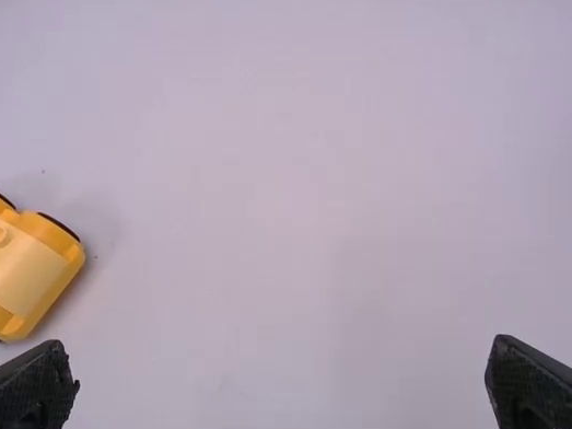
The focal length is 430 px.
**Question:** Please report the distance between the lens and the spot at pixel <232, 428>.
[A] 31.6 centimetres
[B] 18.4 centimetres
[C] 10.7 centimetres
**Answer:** [B]

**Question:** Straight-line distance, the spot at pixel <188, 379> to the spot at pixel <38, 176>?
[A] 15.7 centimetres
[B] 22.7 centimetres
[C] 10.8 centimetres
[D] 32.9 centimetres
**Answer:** [A]

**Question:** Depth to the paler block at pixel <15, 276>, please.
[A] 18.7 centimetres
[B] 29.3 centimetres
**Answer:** [A]

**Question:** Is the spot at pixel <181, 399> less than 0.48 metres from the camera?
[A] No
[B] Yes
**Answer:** [B]

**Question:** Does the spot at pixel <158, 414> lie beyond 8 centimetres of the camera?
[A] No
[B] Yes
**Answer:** [B]

